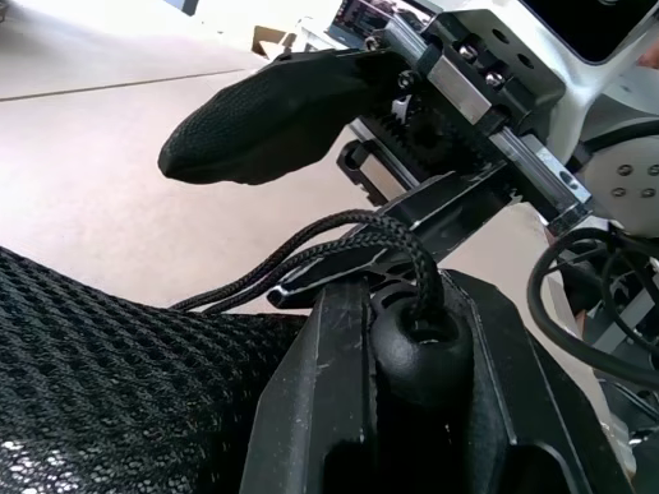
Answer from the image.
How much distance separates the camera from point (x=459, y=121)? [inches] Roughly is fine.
5 in
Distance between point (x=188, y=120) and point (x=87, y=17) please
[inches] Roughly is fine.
17 in
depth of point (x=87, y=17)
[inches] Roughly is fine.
18 in
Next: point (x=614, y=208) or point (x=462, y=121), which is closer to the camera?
point (x=462, y=121)
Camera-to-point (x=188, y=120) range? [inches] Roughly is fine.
4 in
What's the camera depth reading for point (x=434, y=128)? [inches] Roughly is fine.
5 in
